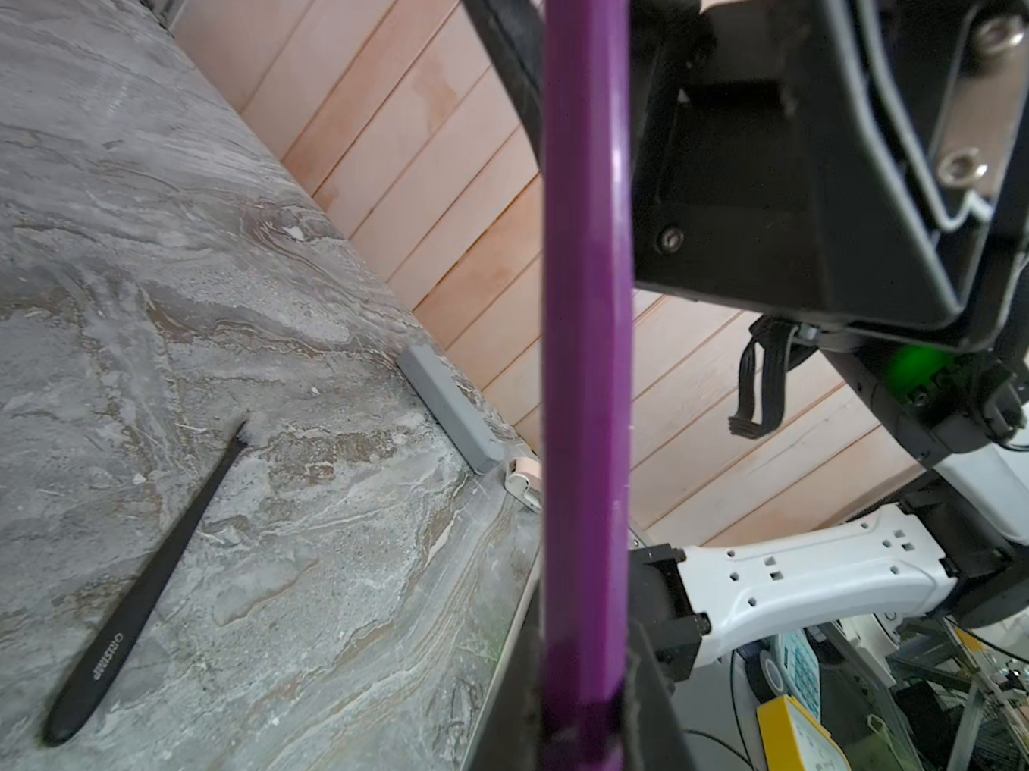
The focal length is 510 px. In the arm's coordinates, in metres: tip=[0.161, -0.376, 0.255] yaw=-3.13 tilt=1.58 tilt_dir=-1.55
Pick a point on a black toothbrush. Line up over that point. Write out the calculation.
Black toothbrush: at (105, 656)
Spot straight below the gripper: below the picture
Error right in the picture ≈ -0.061 m
Error up in the picture ≈ 0.085 m
Picture right, in the arm's axes = (cos(yaw), sin(yaw)) = (cos(-3.13), sin(-3.13)) = (-1.000, -0.012)
Picture up, in the arm's axes = (-sin(yaw), cos(yaw)) = (0.012, -1.000)
Move = error right × picture right + error up × picture up = -0.061 × (-1.000, -0.012) + 0.085 × (0.012, -1.000) = (0.062, -0.084) m
New position = tip + move = (0.161, -0.376) + (0.062, -0.084) = (0.223, -0.460) m
Distance to move = √(0.062² + (-0.084)²) = 0.104 m
Lined up before moving (within 0.02 m)? 0.104 ≥ 0.02, so no
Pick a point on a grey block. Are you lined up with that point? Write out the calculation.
Grey block: at (423, 368)
Spot straight below the gripper: below the picture
Error right in the picture ≈ -0.006 m
Error up in the picture ≈ 0.386 m
Picture right, in the arm's axes = (cos(yaw), sin(yaw)) = (cos(-3.13), sin(-3.13)) = (-1.000, -0.012)
Picture up, in the arm's axes = (-sin(yaw), cos(yaw)) = (0.012, -1.000)
Move = error right × picture right + error up × picture up = -0.006 × (-1.000, -0.012) + 0.386 × (0.012, -1.000) = (0.011, -0.386) m
New position = tip + move = (0.161, -0.376) + (0.011, -0.386) = (0.172, -0.762) m
Distance to move = √(0.011² + (-0.386)²) = 0.386 m
Lined up (within 0.02 m)? 0.386 ≥ 0.02, so no
